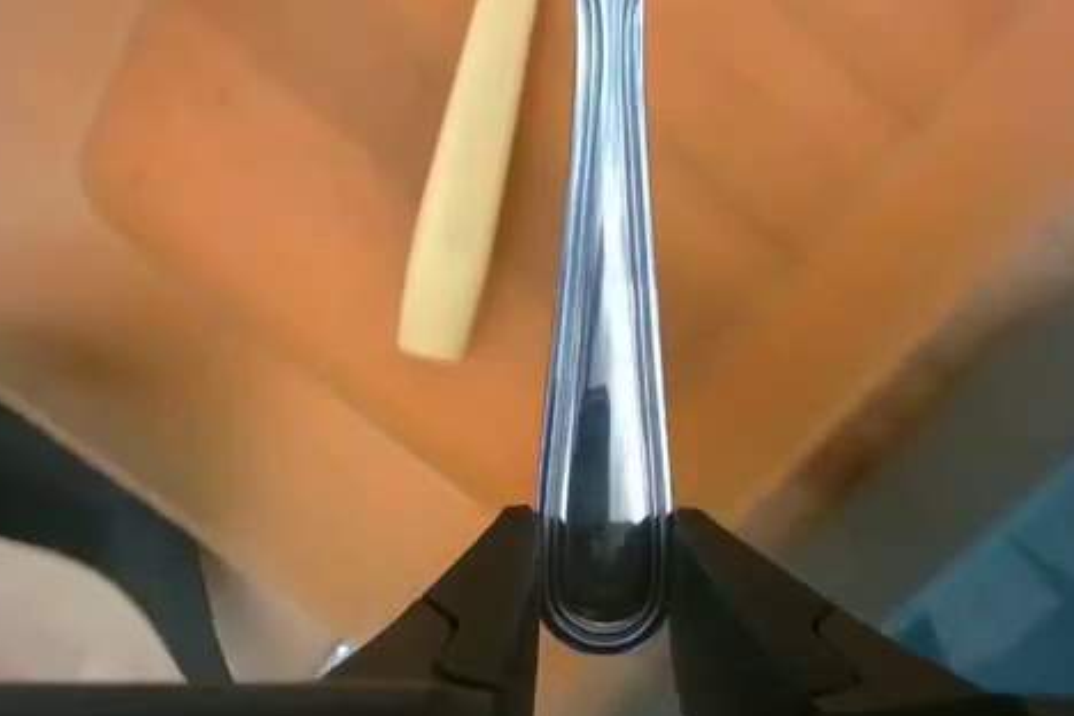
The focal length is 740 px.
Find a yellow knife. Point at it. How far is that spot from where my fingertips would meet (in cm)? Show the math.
Where the fingertips would meet: pixel (616, 538), depth ~ 10.9 cm
Yellow knife: pixel (471, 182), depth ~ 17.8 cm
Forward = object depth - fingertip depth = 17.8 - 10.9 = 6.9 cm
Right of the fingertips ~ -2.8 cm
Down from the fingertips ~ -7.4 cm
Total distance = sqrt(forward**2 + right**2 + down**2) = sqrt(6.9**2 + (-2.8)**2 + (-7.4)**2) = 10.5 cm
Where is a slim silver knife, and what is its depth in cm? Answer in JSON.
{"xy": [597, 269], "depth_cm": 11.1}
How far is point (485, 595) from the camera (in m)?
0.07
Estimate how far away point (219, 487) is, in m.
0.23
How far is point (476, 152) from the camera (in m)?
0.18
